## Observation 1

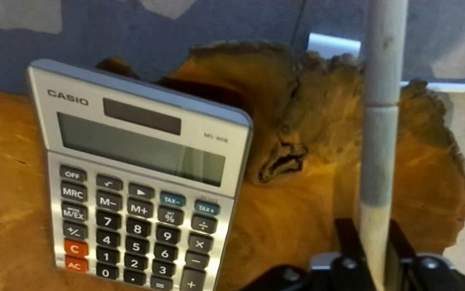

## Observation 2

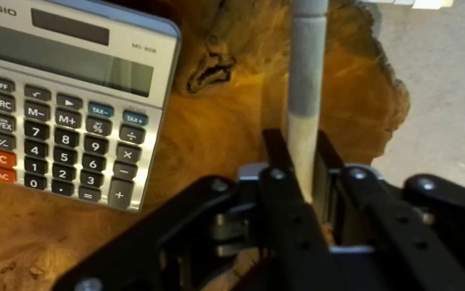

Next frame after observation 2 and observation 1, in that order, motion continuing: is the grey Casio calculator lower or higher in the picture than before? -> lower
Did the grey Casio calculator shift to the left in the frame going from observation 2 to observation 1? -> no
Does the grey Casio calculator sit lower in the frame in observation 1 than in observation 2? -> yes
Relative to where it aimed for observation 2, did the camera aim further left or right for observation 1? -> left
